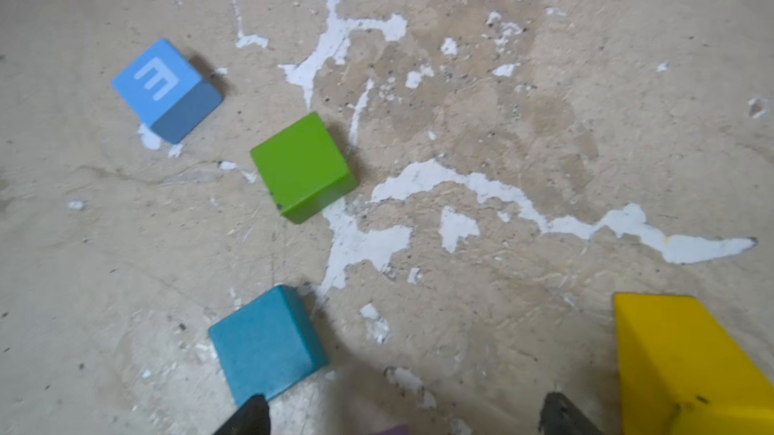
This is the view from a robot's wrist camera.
Question: Is this statement false or true: the blue cube at <166, 90> is not to the left of the green cube at <302, 167>?
Answer: false

Question: Which way, left or right in the camera's view, would the blue cube at <166, 90> move if kicked on the side turned away from the yellow block at <694, 397>?
Answer: right

Question: Taking horizontal pixel position as a number rising toward the right, does the yellow block at <694, 397> score higher than the green cube at <302, 167>?
Answer: yes

Question: If I poke the teal cube at <267, 345> on its left side, will it slide toward the centre of the photo?
Answer: yes

Question: If the camera pans left, does the teal cube at <267, 345> leave the frame later or earlier than whatever is at the centre right now?
Answer: later

Question: Towing the blue cube at <166, 90> and the yellow block at <694, 397> away from the lens together, is the blue cube at <166, 90> the trailing one?
Answer: no

